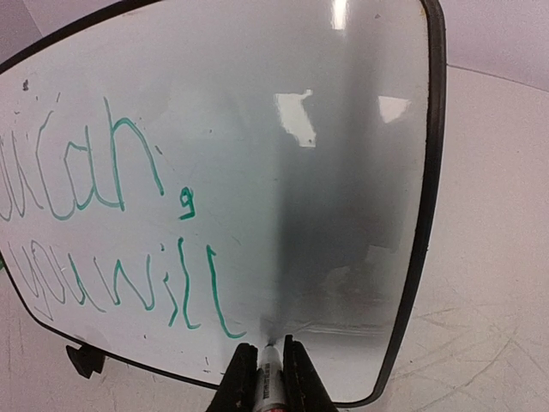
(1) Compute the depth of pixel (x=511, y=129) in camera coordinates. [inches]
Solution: 10.9 in
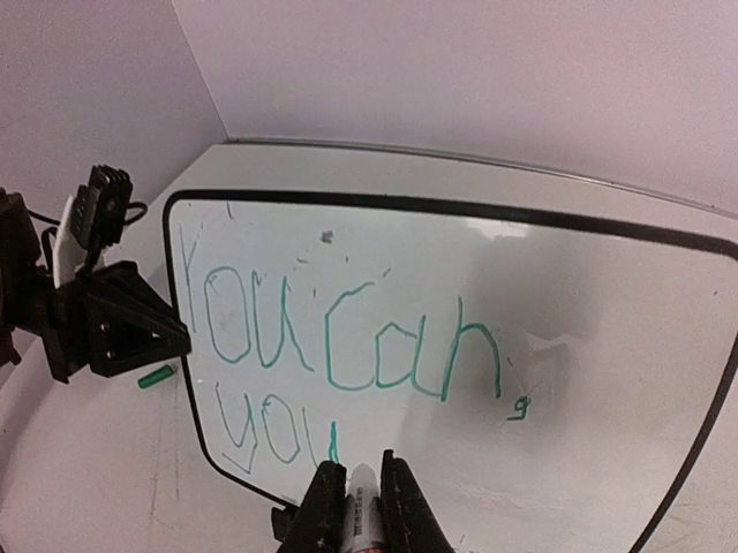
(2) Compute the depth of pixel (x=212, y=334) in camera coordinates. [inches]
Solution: 8.9 in
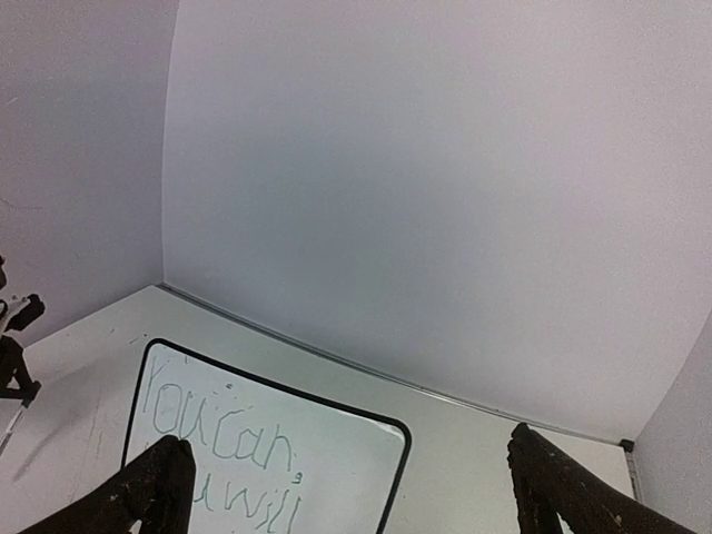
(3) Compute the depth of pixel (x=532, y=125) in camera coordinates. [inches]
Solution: 19.5 in
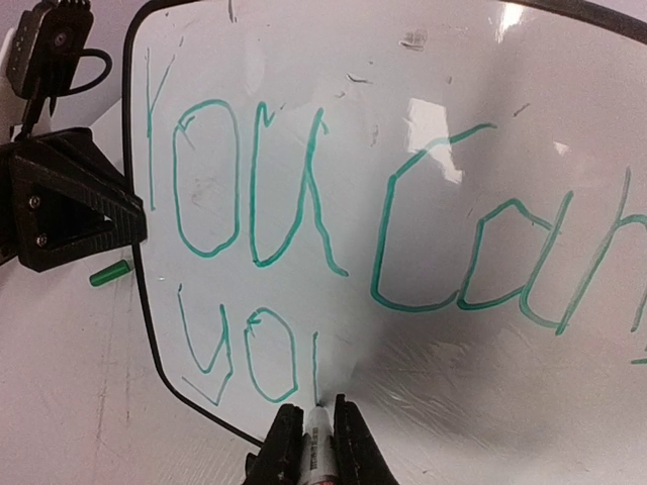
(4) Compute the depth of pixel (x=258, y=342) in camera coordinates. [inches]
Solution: 5.3 in
